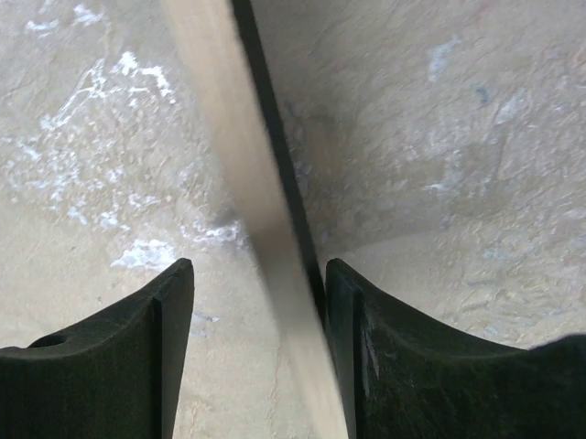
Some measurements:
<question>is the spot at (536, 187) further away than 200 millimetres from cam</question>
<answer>Nope</answer>
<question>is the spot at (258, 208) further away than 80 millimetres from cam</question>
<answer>Yep</answer>
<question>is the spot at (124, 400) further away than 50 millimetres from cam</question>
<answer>Yep</answer>
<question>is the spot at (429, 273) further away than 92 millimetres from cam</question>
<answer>Yep</answer>
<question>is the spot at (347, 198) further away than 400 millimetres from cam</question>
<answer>Nope</answer>
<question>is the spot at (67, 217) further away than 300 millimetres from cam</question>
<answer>Nope</answer>
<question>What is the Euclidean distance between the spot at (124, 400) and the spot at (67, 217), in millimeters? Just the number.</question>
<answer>116</answer>
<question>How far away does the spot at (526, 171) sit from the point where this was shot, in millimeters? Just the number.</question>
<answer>136</answer>
